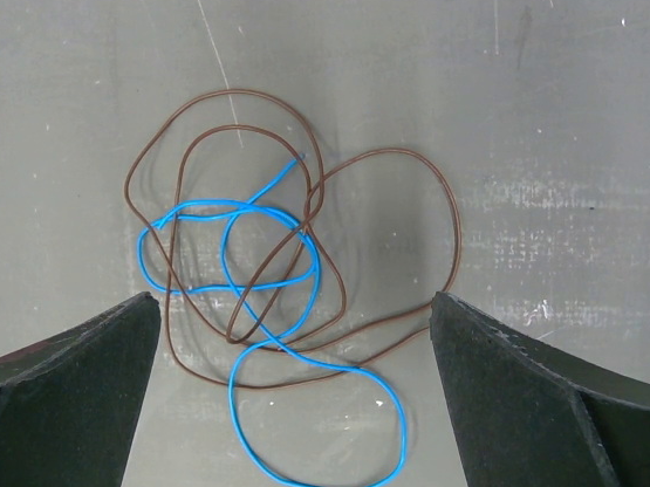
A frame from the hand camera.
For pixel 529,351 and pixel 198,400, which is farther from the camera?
pixel 198,400
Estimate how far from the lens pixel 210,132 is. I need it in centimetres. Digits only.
22.5
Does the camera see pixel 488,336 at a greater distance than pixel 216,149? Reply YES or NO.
NO.
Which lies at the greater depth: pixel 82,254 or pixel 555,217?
pixel 82,254
